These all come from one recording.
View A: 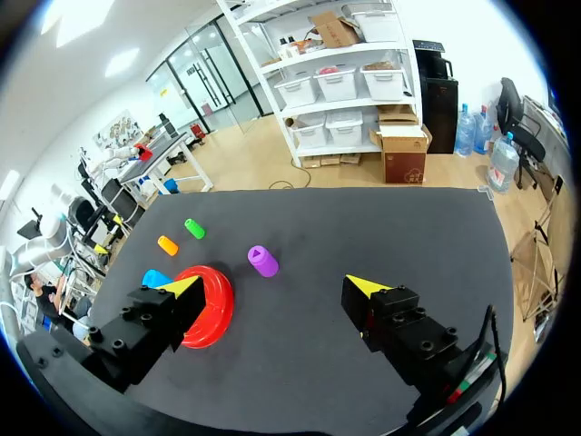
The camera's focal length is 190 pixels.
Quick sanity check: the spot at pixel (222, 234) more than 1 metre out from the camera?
no
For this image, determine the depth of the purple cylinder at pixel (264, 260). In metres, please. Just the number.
0.294
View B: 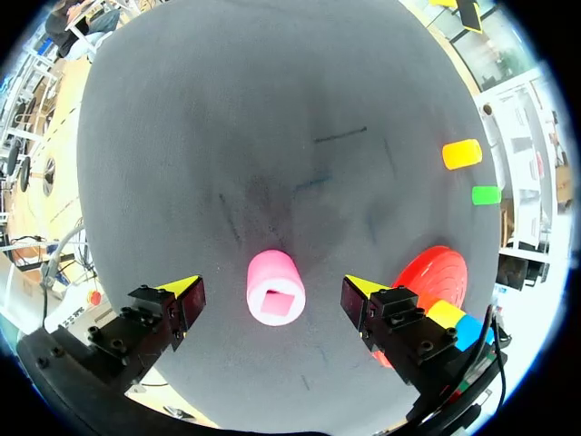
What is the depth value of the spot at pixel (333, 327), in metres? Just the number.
0.158
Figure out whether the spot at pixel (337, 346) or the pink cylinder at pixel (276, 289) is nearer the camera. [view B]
pink cylinder at pixel (276, 289)
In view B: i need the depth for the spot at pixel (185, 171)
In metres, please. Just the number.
0.142
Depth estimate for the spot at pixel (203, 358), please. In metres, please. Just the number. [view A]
0.242
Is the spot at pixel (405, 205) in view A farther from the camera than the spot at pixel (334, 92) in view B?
yes
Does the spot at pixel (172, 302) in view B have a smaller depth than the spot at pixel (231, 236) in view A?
yes
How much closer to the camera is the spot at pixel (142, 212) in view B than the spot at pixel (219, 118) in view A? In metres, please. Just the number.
3.971
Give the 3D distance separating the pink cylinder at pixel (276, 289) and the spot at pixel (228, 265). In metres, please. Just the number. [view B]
0.062
